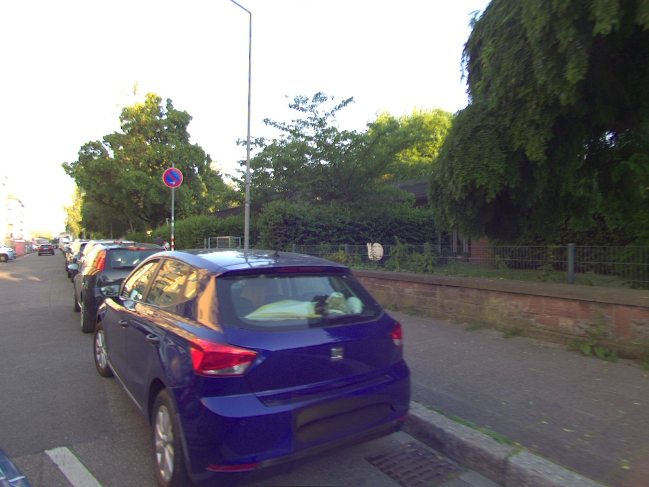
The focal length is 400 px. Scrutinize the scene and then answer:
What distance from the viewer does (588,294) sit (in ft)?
15.9

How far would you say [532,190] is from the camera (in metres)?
6.82

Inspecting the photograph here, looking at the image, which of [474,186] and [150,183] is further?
[150,183]

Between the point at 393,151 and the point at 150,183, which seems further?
the point at 150,183

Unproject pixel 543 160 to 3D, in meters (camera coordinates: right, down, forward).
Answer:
(3.43, -1.26, 6.52)

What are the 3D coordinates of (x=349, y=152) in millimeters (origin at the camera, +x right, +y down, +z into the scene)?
(823, -2922, 13481)

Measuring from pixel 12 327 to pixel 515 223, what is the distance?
34.8 feet

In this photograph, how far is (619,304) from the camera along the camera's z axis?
4.57m

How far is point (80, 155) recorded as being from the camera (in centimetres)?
2914

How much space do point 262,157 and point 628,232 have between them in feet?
38.9

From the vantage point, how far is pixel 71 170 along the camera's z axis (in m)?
31.6

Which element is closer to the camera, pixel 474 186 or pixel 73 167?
pixel 474 186

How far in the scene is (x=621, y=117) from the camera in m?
6.47

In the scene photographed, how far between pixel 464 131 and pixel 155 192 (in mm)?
26879

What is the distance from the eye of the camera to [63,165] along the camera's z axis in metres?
31.3

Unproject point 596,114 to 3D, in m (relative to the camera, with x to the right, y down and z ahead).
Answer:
(3.90, -1.81, 6.03)

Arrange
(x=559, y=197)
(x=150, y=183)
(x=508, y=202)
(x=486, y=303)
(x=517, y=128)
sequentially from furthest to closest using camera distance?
(x=150, y=183) → (x=508, y=202) → (x=559, y=197) → (x=486, y=303) → (x=517, y=128)

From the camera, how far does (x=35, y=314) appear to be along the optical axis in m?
8.07

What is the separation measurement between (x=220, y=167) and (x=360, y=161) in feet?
221

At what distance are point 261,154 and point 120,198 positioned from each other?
2116 centimetres

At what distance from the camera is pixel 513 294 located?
18.3ft

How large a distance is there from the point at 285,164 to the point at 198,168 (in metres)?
19.9

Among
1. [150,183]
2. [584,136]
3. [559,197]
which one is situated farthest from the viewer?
[150,183]
